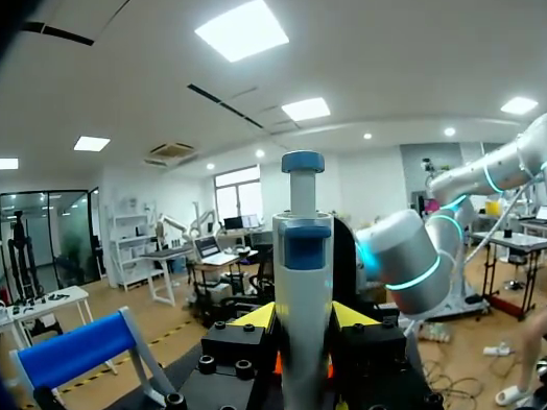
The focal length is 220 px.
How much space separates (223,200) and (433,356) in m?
6.128

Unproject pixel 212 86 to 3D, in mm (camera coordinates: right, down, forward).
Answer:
(-715, -1330, 2165)

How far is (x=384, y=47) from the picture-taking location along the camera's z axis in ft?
5.045

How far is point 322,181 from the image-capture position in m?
5.279

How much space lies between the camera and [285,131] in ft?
12.860

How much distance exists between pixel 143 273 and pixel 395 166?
6164 mm

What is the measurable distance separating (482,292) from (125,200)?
6.119 meters

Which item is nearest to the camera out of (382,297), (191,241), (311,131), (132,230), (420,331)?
(420,331)

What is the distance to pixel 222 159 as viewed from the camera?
496.3 centimetres

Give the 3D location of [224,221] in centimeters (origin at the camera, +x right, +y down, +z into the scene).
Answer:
(-140.9, 46.8, 631.2)

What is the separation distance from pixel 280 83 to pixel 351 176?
330.2 cm

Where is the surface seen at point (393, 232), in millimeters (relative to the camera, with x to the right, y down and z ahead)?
(166, 37, 276)

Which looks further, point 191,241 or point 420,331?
point 191,241

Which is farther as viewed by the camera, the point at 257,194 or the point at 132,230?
the point at 257,194

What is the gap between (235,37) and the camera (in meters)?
1.394

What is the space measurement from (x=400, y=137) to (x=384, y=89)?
211.7 centimetres

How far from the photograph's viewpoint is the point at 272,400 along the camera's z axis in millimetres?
353

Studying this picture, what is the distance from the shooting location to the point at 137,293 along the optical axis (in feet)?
10.684

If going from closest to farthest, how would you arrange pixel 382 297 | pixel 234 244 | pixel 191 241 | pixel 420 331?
pixel 420 331
pixel 382 297
pixel 191 241
pixel 234 244

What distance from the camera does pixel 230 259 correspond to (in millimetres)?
2189

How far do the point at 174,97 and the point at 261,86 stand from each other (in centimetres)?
102.6

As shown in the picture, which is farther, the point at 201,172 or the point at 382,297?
the point at 201,172

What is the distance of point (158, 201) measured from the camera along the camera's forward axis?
16.130 feet
